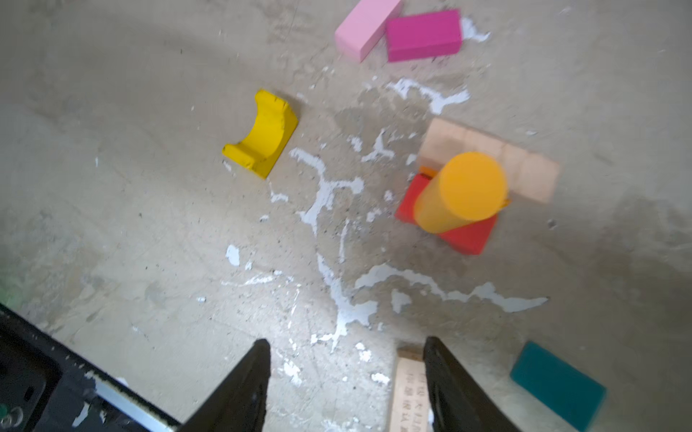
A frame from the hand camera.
<question>Could the gripper sweep through the whole left half of the photo and hit the orange cylinder near column 462, row 197?</question>
<answer>No.</answer>
<question>To approach the orange cylinder near column 462, row 197 from its side facing toward the gripper, should you come in from the left or right, in the camera's view?</question>
<answer>Left.</answer>
<question>Should the gripper head left in the camera's view if it wants to get sideways closer to the magenta block near column 421, row 36?</question>
<answer>No.</answer>
<question>Sliding a ruler held flat across the picture from its top edge downward, which of the orange cylinder near column 462, row 197 or the magenta block near column 421, row 36 does the ruler reach first?</question>
<answer>The magenta block.</answer>
